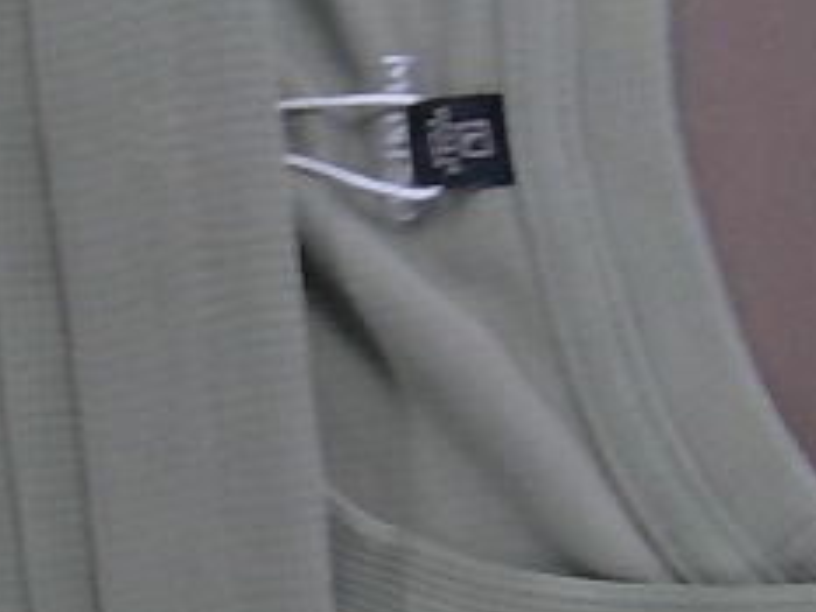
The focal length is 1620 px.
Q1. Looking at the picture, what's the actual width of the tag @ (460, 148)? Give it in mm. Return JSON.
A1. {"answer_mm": 15}

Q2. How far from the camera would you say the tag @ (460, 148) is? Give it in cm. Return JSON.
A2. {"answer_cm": 24.8}

